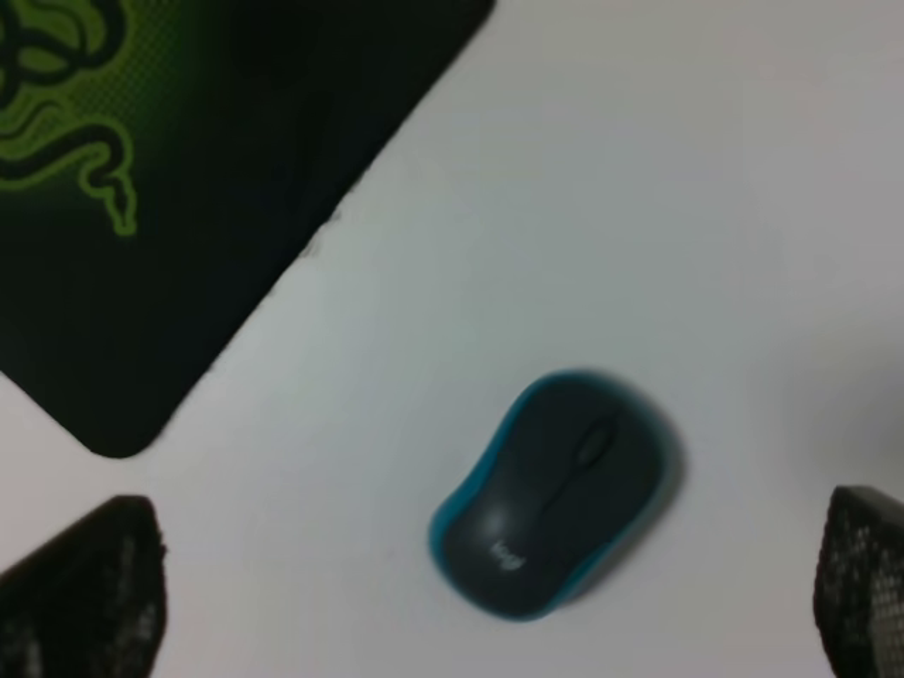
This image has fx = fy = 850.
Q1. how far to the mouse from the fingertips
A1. ~17.5 centimetres

